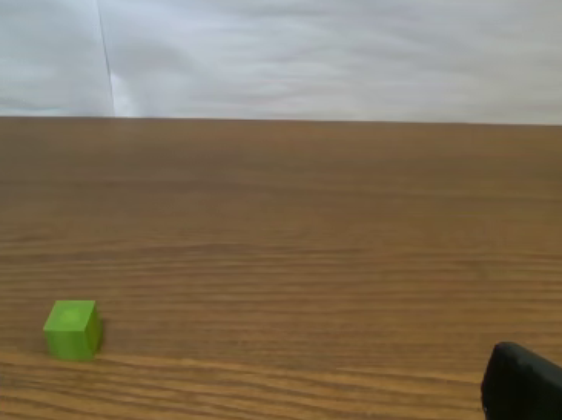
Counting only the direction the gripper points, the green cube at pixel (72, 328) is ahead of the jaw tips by 0.161 meters.
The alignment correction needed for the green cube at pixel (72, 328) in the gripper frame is 0.102 meters left and 0.133 meters down.
